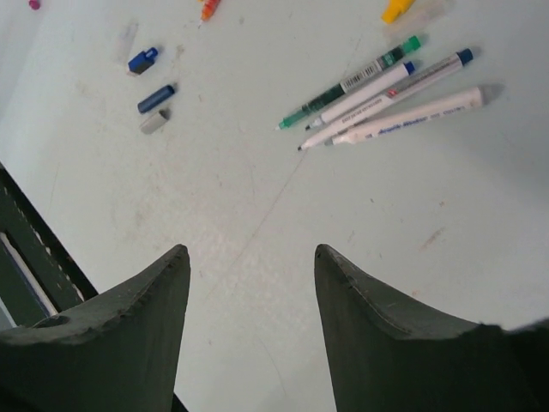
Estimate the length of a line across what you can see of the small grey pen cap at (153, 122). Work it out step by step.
Real size ≈ 3.1 cm
Endpoints: (142, 131), (167, 112)
Size in the image = √((167 - 142)² + (131 - 112)²) = 31 px
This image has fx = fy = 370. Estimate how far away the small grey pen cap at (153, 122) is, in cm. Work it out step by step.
Depth = focal length · real size / size in the image = 370 · 3.1 / 31 = 37.0 cm
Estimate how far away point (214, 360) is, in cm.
33.8
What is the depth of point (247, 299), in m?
0.323
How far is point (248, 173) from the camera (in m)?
0.322
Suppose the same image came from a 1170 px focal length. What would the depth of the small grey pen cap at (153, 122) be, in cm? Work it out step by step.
Depth = focal length · real size / size in the image = 1170 · 3.1 / 31 = 117.0 cm
